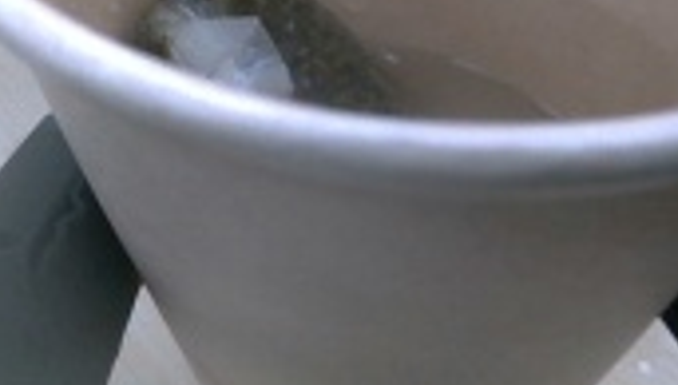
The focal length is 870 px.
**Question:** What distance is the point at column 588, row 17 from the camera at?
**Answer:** 0.094 meters

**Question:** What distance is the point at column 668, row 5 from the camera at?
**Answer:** 0.085 meters

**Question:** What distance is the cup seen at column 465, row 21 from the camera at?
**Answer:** 0.108 meters

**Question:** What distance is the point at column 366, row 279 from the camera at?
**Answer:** 0.053 meters

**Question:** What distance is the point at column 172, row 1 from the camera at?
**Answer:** 0.093 meters

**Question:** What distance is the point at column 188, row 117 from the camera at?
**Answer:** 0.041 meters

